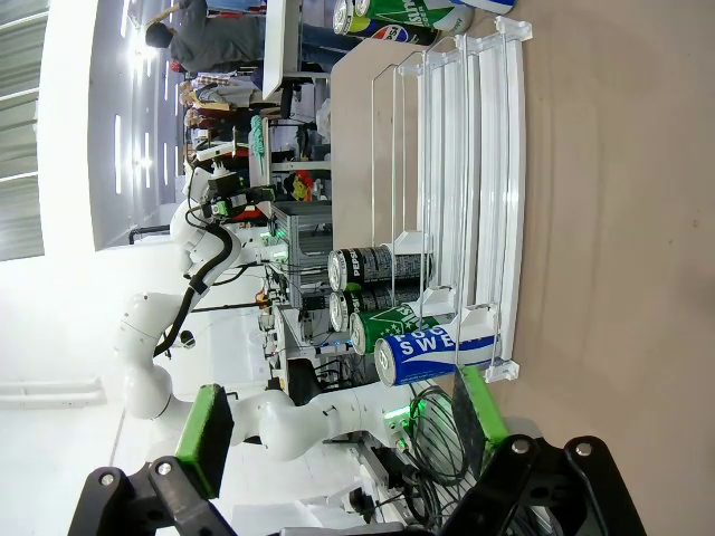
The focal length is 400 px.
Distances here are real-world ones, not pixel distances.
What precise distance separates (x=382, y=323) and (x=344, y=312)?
71mm

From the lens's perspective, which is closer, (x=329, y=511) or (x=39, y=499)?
(x=329, y=511)

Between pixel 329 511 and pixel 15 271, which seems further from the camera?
pixel 15 271

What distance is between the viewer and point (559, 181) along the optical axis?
1.105 feet

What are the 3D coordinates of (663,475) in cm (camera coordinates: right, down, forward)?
(24.8, 16.0, 23.5)

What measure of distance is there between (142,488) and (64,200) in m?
4.392

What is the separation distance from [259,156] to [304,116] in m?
1.951

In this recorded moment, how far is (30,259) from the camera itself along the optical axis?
3.258 metres

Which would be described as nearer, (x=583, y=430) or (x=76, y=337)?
(x=583, y=430)

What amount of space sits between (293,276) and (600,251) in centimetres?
250.8

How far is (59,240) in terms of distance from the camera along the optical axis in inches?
132.45

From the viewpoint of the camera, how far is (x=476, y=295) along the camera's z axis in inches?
18.93

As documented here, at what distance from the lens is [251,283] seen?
3434 millimetres

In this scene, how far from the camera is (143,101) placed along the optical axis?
194.24 inches

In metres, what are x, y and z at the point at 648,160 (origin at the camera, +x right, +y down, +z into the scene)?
(0.218, -0.089, 0.242)

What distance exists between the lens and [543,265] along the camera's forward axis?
1.216 feet

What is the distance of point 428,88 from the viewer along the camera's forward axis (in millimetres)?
514
